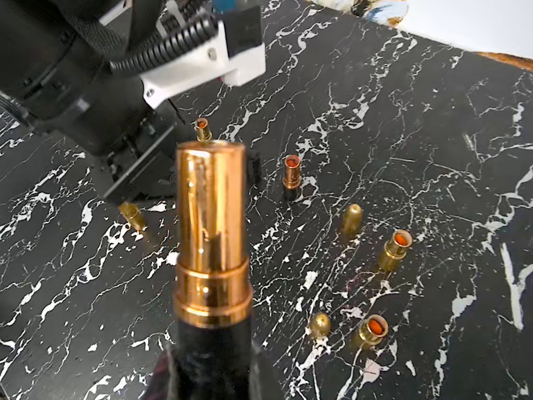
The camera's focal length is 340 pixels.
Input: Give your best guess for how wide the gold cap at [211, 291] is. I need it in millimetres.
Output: About 14 millimetres across.
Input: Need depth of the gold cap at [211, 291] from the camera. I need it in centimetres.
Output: The camera is 7 centimetres from the gold cap at [211, 291].
